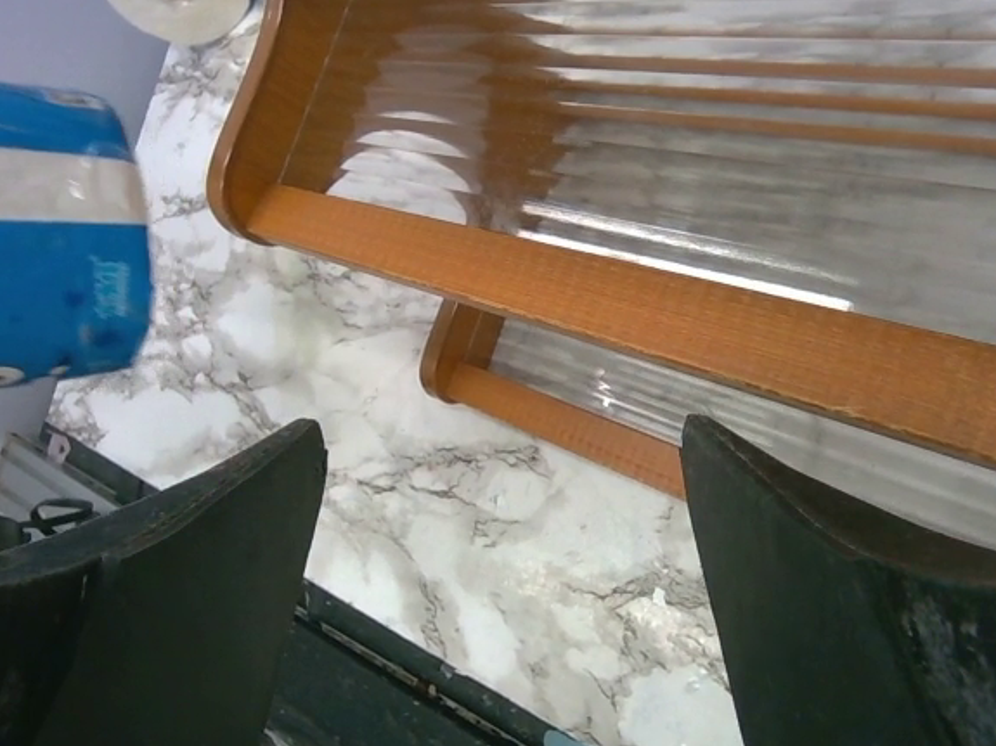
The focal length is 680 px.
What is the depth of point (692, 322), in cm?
14.5
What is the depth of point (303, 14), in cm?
23.5
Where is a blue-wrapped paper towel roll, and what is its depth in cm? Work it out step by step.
Pixel: (59, 244)
Edge pixels: (60, 92), (60, 374)
Size in the image = 374 - 92 = 282 px
Physical size ≈ 9.4 cm
Distance = focal length · physical size / size in the image = 680 · 9.4 / 282 = 22.7 cm
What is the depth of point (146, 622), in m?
0.081
